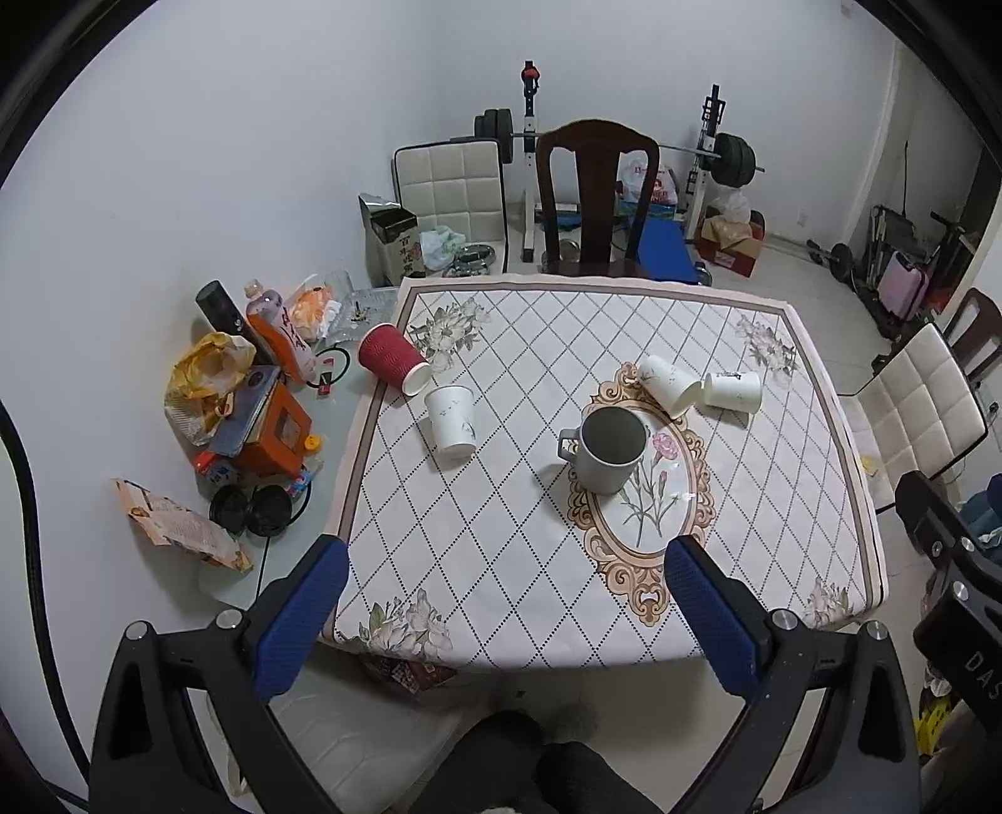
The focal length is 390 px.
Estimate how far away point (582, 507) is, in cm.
49.9
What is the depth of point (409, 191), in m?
1.229
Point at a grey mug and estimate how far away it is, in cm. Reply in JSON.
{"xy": [610, 436], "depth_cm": 47.4}
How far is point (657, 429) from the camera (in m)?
0.553
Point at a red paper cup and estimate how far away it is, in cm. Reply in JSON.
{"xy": [387, 354], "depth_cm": 57.4}
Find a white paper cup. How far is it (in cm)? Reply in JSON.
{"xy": [450, 405], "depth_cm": 52.3}
